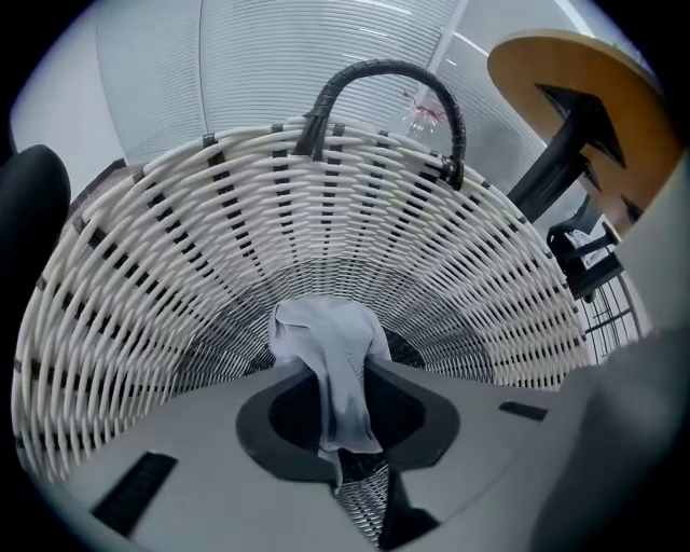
For this image, determine the depth of pixel (370, 194). Use centimeters.

That's 12.9 centimeters.

Need depth of pixel (299, 252) from the camera. Use centimeters.

Its depth is about 17.1 centimeters.

Estimate how far pixel (299, 252) lies from pixel (370, 194) in the physical scene. Use centimeters.

They're about 9.3 centimeters apart.

Find the distance between pixel (375, 193) and the camera. Use centimeters.

Roughly 12.8 centimeters.

How much distance separates the camera from pixel (478, 370)? Use centimeters.

About 20.2 centimeters.

